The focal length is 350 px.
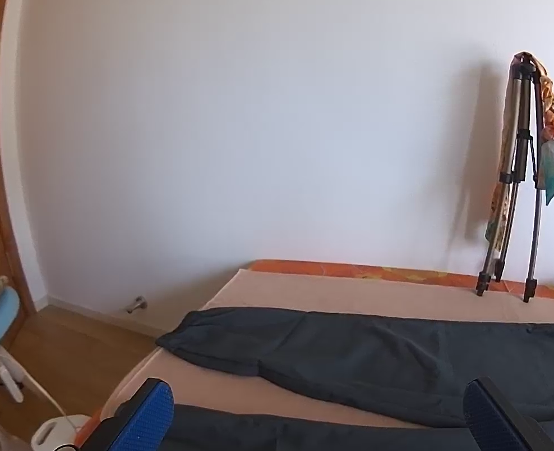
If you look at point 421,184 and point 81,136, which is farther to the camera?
point 81,136

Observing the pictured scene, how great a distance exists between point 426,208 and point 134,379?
66.1 cm

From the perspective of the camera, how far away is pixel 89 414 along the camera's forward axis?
0.777m

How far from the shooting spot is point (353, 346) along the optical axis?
1.563 ft

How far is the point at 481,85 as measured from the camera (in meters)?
0.593

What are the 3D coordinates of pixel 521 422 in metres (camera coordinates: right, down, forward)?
(0.063, 0.050, 0.062)

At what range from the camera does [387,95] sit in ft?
2.226

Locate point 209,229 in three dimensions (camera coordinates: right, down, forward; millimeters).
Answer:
(-184, 8, 939)

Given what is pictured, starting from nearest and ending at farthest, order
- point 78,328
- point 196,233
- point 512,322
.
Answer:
point 512,322 → point 196,233 → point 78,328

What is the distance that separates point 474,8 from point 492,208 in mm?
450

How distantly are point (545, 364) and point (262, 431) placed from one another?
0.425 m

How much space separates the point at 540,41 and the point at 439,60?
0.830ft

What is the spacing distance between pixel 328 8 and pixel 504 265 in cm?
70.0

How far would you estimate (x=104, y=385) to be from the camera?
35.62 inches

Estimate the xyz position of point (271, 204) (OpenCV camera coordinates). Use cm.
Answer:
(-1.4, -5.1, 84.9)

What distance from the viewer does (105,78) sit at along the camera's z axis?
0.936 m

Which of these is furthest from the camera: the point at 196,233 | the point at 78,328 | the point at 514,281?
the point at 78,328

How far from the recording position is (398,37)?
631 millimetres

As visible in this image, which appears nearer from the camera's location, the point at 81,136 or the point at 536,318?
the point at 536,318

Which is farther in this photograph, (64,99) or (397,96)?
(64,99)

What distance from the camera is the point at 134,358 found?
1038mm

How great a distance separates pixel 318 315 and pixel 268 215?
0.348 metres

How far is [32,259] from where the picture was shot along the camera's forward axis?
137.1cm
